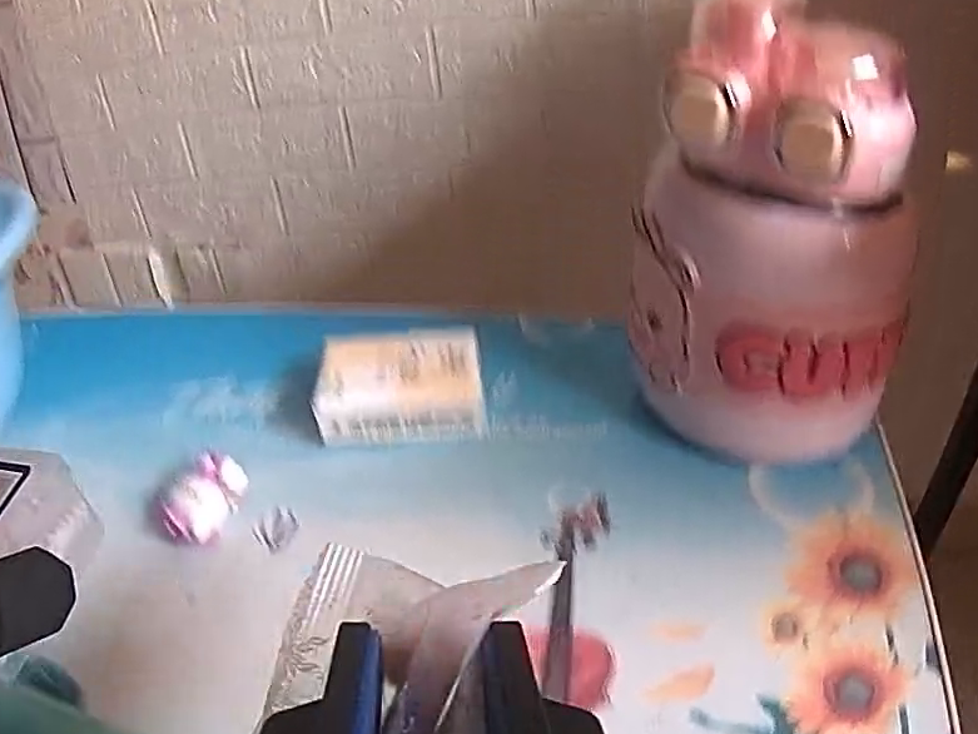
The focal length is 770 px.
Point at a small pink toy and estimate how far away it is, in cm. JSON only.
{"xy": [204, 496], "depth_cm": 25.9}
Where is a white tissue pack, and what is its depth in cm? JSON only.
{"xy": [405, 385], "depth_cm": 28.7}
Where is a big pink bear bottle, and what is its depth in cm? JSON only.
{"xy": [778, 259], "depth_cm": 21.0}
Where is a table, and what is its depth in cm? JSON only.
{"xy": [822, 623], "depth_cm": 21.1}
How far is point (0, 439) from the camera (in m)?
0.326
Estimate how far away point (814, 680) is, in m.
0.196
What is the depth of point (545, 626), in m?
0.224
